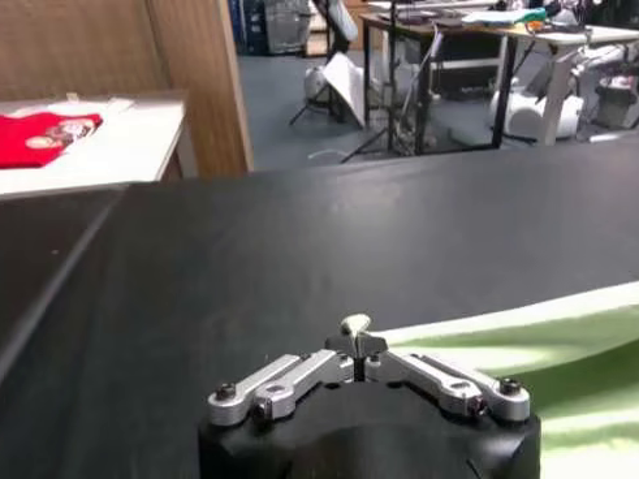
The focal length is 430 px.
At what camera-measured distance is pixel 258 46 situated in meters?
6.26

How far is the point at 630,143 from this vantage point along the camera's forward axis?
62.1cm

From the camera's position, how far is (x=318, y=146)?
9.522 feet

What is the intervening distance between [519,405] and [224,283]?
296mm

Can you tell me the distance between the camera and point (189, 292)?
0.39 metres

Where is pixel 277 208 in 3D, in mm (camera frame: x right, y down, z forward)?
(-49, -36, 510)

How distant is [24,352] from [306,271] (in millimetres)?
234

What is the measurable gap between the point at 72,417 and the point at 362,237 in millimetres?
290

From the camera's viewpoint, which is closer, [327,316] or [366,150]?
[327,316]

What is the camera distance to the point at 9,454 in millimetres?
266

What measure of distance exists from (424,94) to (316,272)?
6.620 feet

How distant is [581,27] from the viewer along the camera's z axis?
1.56 meters

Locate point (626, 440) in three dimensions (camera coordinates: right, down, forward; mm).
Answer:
(177, 115, 235)

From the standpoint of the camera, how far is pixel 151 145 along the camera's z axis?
30.17 inches

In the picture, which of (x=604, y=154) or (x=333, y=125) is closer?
(x=604, y=154)

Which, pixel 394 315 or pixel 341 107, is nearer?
pixel 394 315

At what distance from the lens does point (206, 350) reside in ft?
1.08

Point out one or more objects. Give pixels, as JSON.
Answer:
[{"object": "shirt", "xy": [624, 352]}]
